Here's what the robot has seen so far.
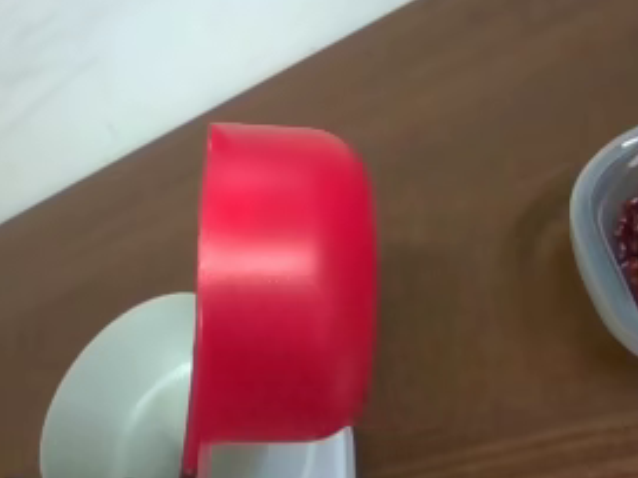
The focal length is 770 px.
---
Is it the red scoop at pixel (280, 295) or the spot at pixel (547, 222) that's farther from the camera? The spot at pixel (547, 222)
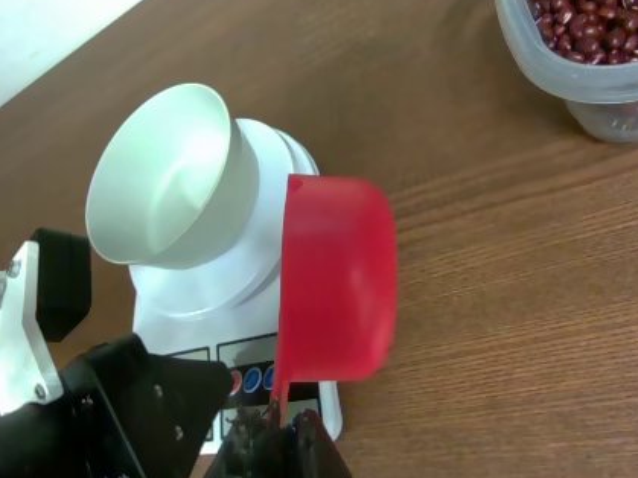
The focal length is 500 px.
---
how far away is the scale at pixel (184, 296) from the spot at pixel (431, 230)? 15.5 cm
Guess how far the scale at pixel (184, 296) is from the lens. 30.7 cm
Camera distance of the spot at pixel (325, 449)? 7.5 cm
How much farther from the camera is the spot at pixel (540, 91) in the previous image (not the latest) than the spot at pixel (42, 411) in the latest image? 30.5 cm
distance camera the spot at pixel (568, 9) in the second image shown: 22.8 cm
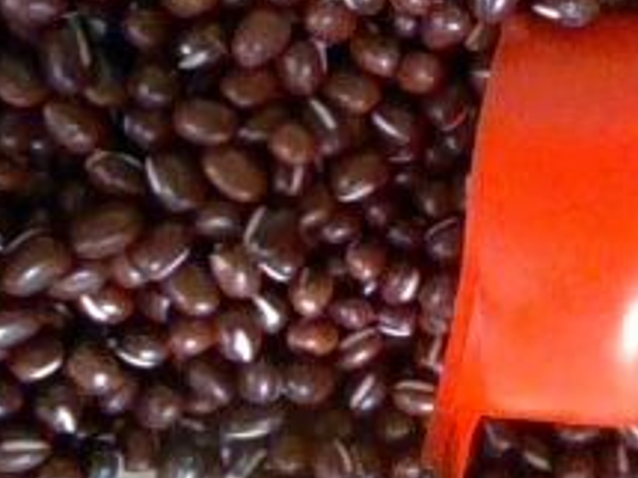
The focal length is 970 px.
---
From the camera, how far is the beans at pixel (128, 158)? 11.9 cm
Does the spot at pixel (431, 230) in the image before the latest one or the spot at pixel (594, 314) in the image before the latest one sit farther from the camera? The spot at pixel (431, 230) in the image before the latest one
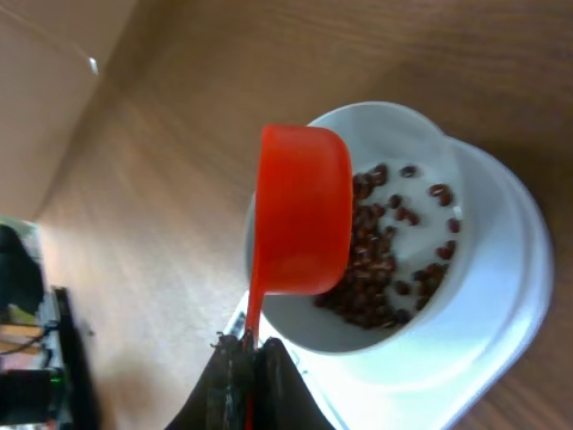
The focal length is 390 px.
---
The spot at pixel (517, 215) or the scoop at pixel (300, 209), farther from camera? The spot at pixel (517, 215)
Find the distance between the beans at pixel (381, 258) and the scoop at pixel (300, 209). 11.3 cm
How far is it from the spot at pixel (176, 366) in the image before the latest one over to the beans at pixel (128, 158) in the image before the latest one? 2.8 cm
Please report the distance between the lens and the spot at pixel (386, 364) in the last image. 19.9 cm
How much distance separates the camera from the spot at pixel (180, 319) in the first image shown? 39.1 cm
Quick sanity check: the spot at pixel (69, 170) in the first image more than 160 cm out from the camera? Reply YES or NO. NO
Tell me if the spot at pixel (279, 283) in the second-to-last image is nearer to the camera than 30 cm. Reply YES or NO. YES
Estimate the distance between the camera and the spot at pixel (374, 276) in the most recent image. 20.5 cm
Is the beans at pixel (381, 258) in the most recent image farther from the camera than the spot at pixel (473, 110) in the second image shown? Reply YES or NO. NO
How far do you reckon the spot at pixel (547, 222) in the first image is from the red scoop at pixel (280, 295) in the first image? 34.8 cm
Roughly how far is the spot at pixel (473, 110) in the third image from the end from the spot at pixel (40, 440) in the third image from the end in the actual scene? 27.5 cm
